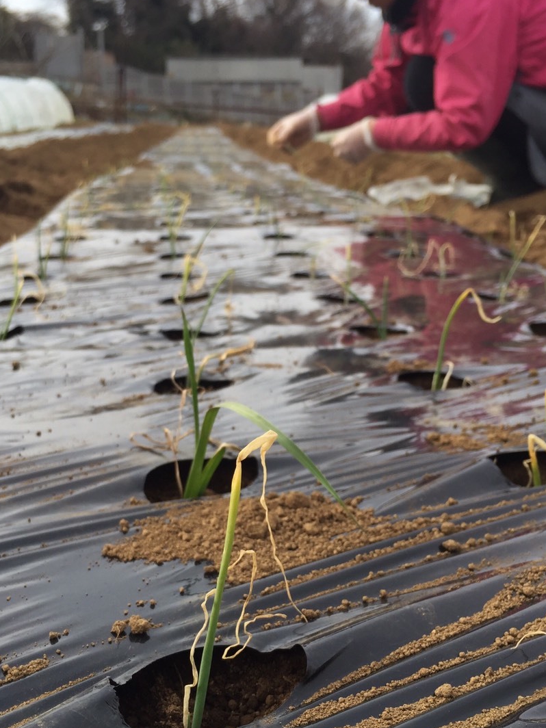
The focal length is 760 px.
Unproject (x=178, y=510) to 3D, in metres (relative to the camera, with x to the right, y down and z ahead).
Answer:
(-0.19, 0.29, 1.48)

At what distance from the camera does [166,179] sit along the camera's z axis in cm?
770

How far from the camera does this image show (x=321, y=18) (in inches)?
1998

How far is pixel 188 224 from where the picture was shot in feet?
17.0

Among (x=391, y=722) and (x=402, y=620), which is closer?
(x=391, y=722)

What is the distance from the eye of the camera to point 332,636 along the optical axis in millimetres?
1078

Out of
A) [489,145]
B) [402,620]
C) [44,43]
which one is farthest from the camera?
[44,43]

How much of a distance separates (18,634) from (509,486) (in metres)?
0.99

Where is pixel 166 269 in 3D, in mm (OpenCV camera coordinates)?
(-515, -457, 3703)

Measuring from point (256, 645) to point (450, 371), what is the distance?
1.09 m

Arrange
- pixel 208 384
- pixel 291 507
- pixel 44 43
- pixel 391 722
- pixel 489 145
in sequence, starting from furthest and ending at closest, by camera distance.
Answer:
pixel 44 43
pixel 489 145
pixel 208 384
pixel 291 507
pixel 391 722

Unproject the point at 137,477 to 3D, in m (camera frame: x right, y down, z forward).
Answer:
(-0.29, 0.25, 1.63)

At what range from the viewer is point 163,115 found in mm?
31716

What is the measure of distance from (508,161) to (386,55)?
968 mm

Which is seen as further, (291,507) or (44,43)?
(44,43)

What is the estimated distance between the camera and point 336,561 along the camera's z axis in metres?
1.28

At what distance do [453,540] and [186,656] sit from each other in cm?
50

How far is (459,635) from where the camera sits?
42.0 inches

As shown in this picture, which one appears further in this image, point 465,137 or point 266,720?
point 465,137

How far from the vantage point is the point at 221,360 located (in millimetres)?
1902

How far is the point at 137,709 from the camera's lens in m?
1.04

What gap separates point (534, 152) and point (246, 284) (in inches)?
78.9

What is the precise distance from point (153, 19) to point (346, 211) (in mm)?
43397
